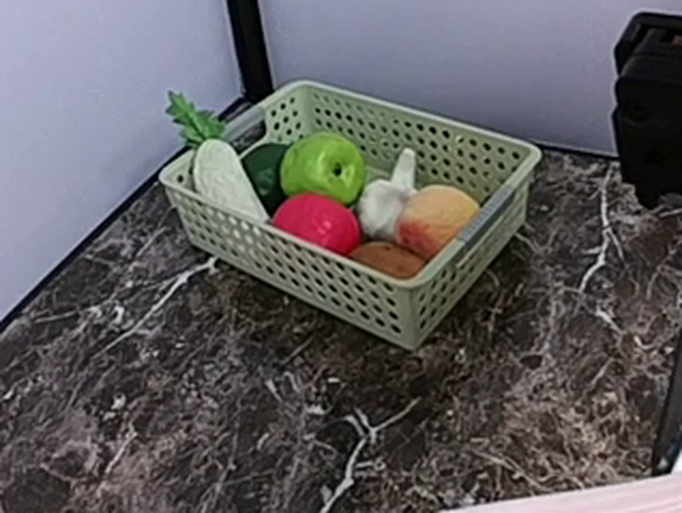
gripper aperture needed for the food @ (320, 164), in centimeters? 7.4
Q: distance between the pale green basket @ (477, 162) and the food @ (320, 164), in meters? 0.145
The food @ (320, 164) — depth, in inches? 25.7
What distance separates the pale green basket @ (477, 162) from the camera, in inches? 26.8
